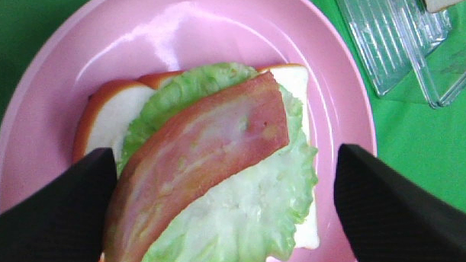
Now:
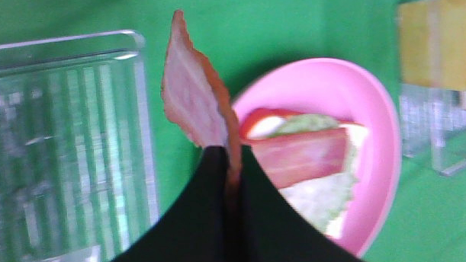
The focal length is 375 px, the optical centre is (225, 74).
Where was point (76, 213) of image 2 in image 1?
out of view
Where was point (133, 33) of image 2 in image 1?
out of view
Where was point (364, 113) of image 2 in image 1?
[297, 47]
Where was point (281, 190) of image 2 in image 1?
[186, 211]
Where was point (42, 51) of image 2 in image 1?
out of view
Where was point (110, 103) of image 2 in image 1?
out of view
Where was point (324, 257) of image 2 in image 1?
on the gripper
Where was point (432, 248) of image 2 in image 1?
hidden
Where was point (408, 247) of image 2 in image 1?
hidden
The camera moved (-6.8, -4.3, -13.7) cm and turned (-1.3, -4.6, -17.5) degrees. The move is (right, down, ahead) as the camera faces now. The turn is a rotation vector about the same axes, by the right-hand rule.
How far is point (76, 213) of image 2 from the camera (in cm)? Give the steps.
Match in image 1: out of view, so can't triangulate
Depth ≈ 26.7 cm
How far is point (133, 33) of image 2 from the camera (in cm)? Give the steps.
Match in image 1: out of view, so can't triangulate
Depth ≈ 27.9 cm
